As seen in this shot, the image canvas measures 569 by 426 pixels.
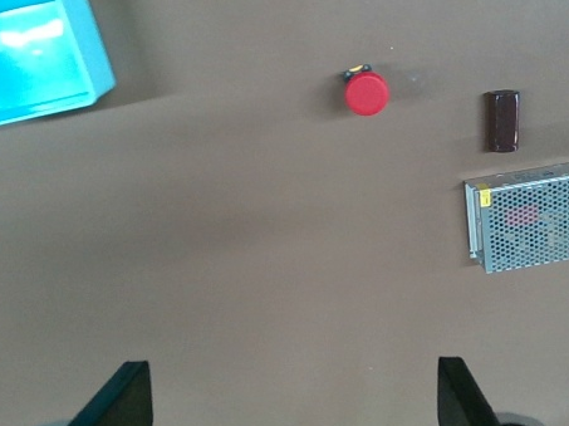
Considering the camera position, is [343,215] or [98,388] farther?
[98,388]

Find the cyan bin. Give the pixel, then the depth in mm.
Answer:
(10,54), 505 mm

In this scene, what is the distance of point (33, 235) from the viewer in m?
0.58

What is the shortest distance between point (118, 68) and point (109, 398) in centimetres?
43.7

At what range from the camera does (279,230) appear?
56.3cm

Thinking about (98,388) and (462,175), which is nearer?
(462,175)

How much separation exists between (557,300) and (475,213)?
0.18 meters

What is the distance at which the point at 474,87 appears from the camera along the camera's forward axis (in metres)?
0.49

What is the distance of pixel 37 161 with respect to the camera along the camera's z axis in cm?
54.8

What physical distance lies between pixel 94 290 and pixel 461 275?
439 millimetres

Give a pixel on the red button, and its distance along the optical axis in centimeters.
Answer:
(366, 93), 42.8 centimeters

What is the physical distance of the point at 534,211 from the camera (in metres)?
0.49

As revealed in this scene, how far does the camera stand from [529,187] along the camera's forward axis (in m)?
0.48

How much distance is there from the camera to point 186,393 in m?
0.66

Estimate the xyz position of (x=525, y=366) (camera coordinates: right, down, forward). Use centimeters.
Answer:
(31.4, 20.0, 61.6)

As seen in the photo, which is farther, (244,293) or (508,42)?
(244,293)

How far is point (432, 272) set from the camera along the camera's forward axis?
22.50 inches

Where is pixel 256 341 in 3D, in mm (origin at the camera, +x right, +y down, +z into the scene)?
(-33, 159, 623)

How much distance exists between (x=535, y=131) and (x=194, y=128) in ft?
1.21
